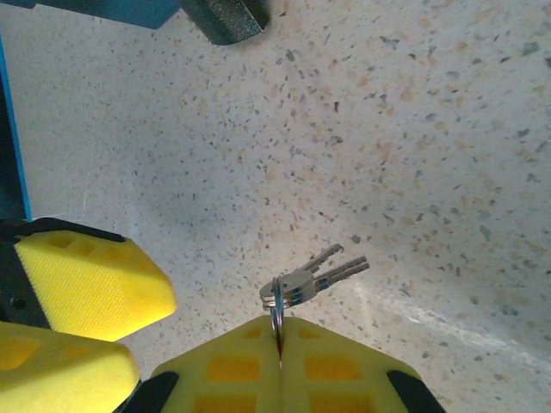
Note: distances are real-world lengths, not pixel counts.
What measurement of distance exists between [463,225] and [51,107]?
1.330 feet

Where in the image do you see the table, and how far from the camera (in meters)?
[413,129], 0.103 meters

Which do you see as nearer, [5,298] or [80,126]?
[5,298]

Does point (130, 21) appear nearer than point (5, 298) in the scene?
No

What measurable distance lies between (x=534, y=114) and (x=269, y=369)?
0.086 meters

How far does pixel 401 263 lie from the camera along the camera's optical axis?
11.3cm

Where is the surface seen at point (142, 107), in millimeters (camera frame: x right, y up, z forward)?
(-87, 67, 217)

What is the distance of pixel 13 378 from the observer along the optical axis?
0.081 metres

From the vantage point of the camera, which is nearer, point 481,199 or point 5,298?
point 481,199

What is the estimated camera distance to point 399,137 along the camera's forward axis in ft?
0.348

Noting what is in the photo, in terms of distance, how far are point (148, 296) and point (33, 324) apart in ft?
0.177

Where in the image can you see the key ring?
(278, 297)

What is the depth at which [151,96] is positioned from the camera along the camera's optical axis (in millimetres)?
206

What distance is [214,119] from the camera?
0.551ft

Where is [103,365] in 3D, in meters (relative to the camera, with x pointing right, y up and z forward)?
(-0.047, -0.042, 0.091)

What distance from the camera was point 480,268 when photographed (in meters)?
0.096

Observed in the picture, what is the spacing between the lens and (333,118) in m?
0.121

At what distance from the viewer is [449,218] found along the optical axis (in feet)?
0.327

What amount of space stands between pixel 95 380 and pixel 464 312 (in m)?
0.107
